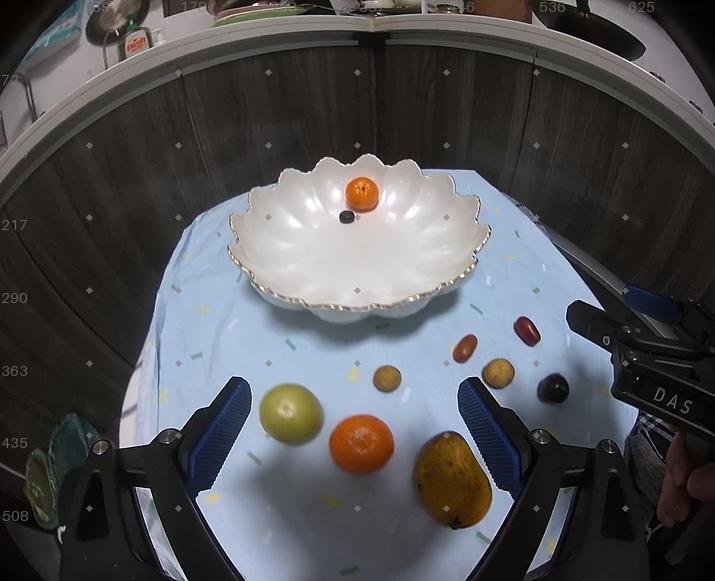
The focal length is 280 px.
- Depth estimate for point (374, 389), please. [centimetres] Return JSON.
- {"result_cm": 22}
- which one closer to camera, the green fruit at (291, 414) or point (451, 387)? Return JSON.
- {"result": "green fruit at (291, 414)"}
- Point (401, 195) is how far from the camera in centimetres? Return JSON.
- {"result_cm": 37}
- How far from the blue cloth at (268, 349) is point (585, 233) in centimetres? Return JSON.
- {"result_cm": 56}
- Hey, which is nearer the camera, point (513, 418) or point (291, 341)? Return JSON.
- {"result": "point (513, 418)"}
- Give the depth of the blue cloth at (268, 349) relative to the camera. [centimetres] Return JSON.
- {"result_cm": 25}
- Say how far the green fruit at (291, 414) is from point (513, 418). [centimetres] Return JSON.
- {"result_cm": 14}
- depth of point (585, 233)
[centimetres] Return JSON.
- {"result_cm": 37}
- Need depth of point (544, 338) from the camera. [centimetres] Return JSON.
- {"result_cm": 24}
